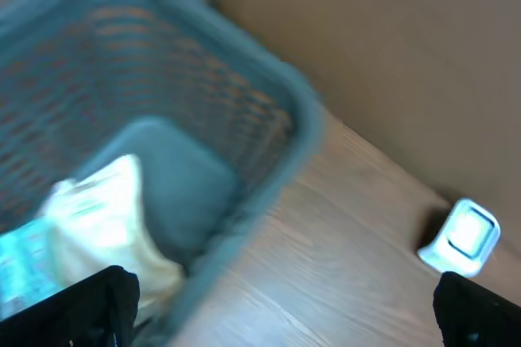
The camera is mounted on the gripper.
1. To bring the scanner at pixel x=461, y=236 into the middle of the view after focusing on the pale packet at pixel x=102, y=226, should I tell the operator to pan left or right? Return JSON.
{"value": "right"}
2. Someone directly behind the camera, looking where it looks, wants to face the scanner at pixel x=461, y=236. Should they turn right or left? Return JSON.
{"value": "right"}
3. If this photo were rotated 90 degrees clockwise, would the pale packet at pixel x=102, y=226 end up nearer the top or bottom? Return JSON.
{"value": "top"}
